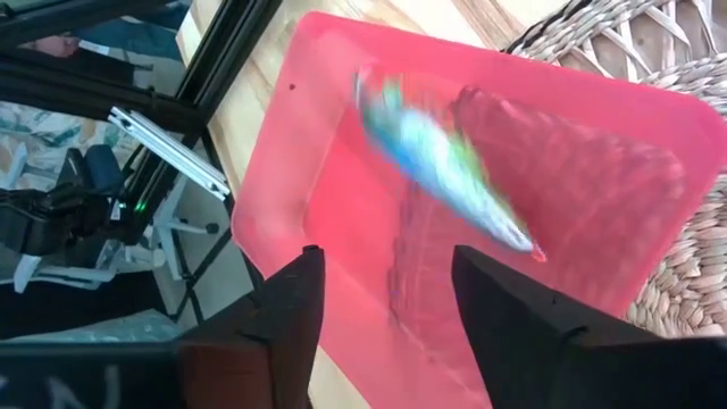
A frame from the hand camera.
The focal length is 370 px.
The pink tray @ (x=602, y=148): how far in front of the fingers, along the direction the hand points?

9.5 centimetres

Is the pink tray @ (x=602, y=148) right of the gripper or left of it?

right

